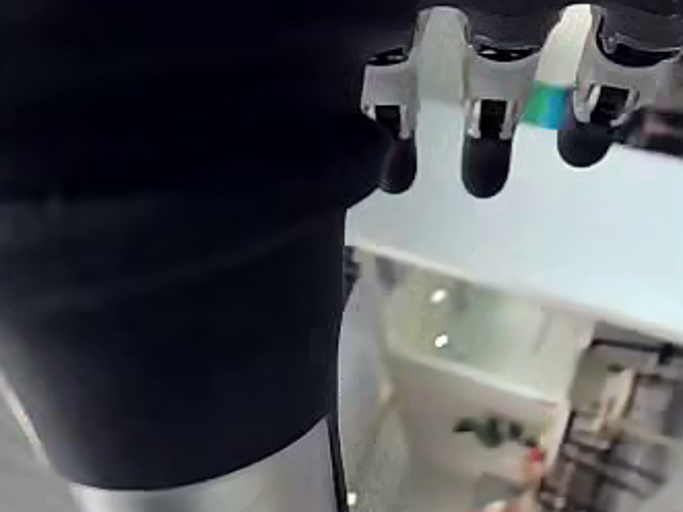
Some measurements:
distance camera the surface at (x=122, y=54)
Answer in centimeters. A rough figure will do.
About 5 centimetres.
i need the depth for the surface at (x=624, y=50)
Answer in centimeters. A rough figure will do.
Its depth is about 12 centimetres.
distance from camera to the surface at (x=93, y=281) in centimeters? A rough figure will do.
Somewhere near 5 centimetres.
